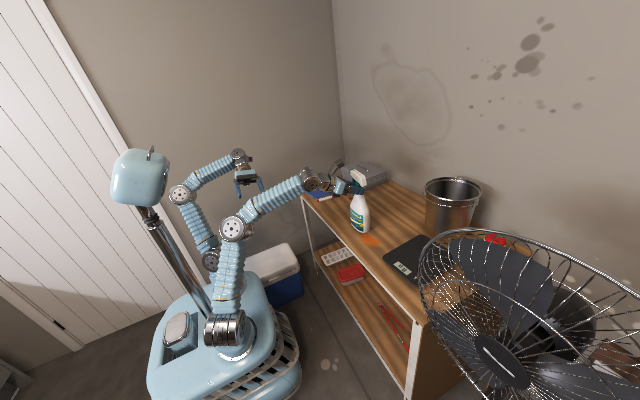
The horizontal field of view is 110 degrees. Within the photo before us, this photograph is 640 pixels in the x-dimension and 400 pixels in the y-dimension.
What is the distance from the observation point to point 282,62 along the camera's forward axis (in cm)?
137.8

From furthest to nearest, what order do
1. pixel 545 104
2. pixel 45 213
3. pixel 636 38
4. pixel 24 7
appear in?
pixel 45 213, pixel 24 7, pixel 545 104, pixel 636 38

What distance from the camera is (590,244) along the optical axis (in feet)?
2.161

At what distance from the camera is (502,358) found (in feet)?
1.151

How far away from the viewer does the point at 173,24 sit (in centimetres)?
110.9

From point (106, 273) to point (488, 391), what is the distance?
1970 mm

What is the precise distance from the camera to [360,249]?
2.989 feet

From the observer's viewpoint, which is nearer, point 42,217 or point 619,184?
point 619,184

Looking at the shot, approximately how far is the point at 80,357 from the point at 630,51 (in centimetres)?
283.2

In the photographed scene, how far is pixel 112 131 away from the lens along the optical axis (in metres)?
1.163

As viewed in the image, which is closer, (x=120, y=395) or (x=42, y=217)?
(x=42, y=217)

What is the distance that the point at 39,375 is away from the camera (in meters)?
1.436

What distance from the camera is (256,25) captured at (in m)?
1.250

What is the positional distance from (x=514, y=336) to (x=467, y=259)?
12.6 cm

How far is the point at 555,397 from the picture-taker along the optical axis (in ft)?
1.087

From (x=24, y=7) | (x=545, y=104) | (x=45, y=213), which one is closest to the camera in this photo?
(x=545, y=104)

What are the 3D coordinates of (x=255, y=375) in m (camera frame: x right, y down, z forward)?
(-0.284, 0.772, 0.996)

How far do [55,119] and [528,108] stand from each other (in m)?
1.923

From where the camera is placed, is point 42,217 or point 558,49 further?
point 42,217

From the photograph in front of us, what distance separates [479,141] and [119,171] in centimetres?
114.8

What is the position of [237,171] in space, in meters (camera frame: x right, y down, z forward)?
(-0.386, -0.133, 1.061)

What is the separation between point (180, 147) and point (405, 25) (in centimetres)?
131.4

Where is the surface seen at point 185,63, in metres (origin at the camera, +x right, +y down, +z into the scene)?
(-0.705, -0.716, 1.188)
